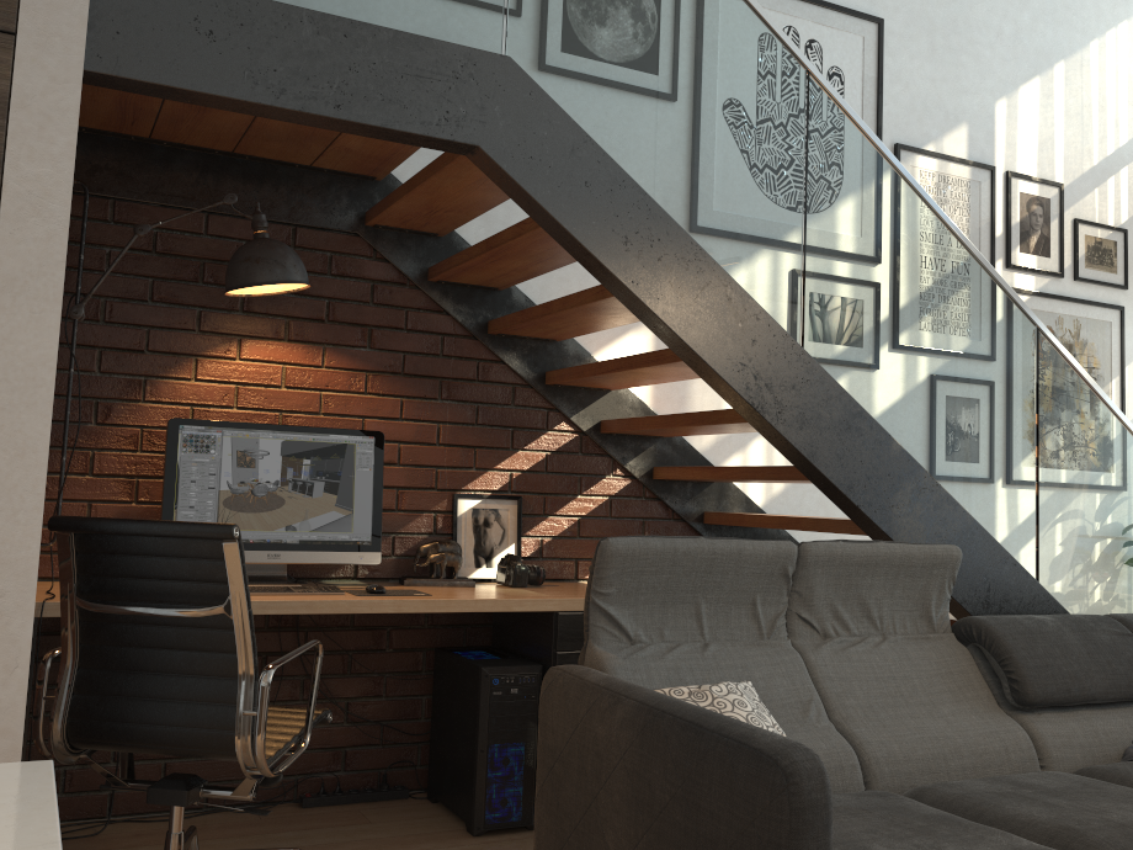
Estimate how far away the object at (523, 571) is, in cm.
400.8
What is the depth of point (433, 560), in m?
3.828
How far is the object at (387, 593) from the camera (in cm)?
353.1
